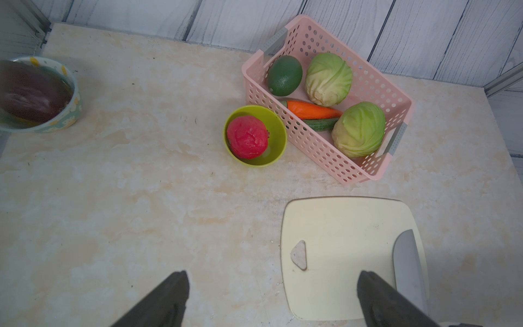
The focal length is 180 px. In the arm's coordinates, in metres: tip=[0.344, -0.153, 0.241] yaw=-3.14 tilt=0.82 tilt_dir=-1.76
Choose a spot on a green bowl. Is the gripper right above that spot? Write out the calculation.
Green bowl: at (277, 133)
Going straight down, the gripper lands at: (239, 251)
Error right in the picture: about 0.058 m
Error up in the picture: about 0.191 m
Picture right, in the arm's axes = (cos(yaw), sin(yaw)) = (cos(-3.14), sin(-3.14)) = (-1.000, -0.002)
Picture up, in the arm's axes = (-sin(yaw), cos(yaw)) = (0.002, -1.000)
Move = error right * picture right + error up * picture up = 0.058 * (-1.000, -0.002) + 0.191 * (0.002, -1.000) = (-0.058, -0.191) m
Target = tip + move = (0.344, -0.153) + (-0.058, -0.191) = (0.286, -0.344) m
Length of the move = sqrt((-0.058)^2 + (-0.191)^2) = 0.200 m
Lined up (within 0.02 m)? 0.200 >= 0.02, so no
